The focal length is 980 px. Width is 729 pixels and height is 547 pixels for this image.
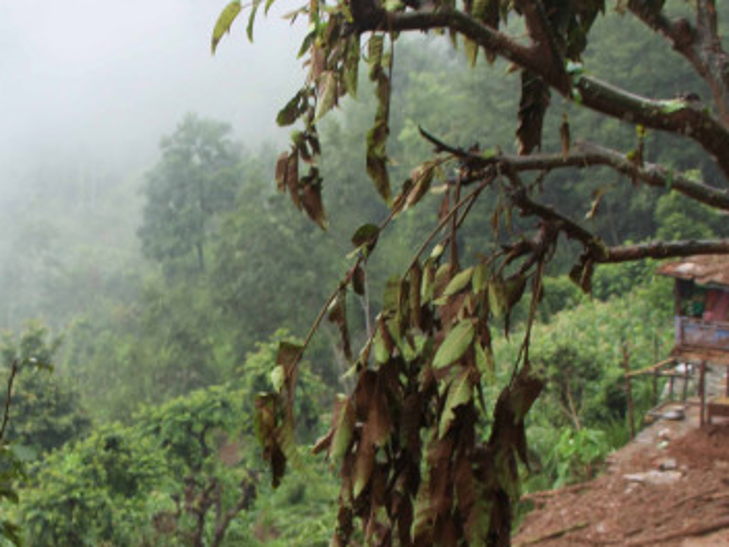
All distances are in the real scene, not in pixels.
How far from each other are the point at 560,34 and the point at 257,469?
26.4ft

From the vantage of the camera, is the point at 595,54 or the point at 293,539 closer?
the point at 293,539

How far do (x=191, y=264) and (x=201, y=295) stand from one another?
1331 centimetres

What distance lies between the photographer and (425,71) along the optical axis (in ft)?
126

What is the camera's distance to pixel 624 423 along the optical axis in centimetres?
1082

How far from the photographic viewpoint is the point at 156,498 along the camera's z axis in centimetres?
999

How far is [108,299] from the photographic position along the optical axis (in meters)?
42.4

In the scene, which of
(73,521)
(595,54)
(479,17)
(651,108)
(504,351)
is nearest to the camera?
(651,108)

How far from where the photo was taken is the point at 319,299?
21.0 metres

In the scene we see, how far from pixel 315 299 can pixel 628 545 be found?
14812mm

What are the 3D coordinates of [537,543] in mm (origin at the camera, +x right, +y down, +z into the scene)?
(1171, 1887, 6938)

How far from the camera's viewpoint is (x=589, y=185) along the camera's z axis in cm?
2275

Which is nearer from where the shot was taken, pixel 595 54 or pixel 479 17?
pixel 479 17

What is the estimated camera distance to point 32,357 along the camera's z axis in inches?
89.1

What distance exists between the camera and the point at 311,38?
1.62 metres

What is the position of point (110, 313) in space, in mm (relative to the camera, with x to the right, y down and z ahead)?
(-8806, 1387, 33106)

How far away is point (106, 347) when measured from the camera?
87.0 ft

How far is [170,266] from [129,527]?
27.3 meters

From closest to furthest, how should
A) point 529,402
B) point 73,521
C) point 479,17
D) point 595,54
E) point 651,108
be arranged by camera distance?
1. point 529,402
2. point 651,108
3. point 479,17
4. point 73,521
5. point 595,54

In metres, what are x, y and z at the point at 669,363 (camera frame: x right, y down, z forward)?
(2.93, 0.92, 10.21)

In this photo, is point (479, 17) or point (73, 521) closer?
point (479, 17)

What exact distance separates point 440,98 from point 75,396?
16.8 meters

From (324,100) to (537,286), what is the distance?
1.51 feet
